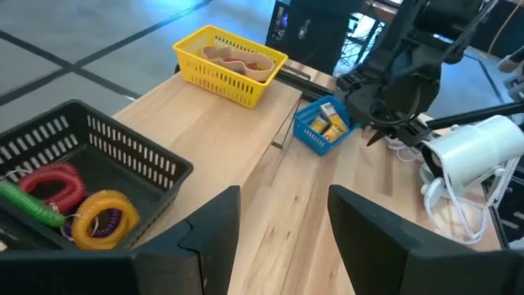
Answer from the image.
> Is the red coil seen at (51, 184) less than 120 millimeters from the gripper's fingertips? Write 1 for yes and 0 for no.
0
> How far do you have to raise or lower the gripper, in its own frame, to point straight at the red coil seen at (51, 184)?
down 64 millimeters
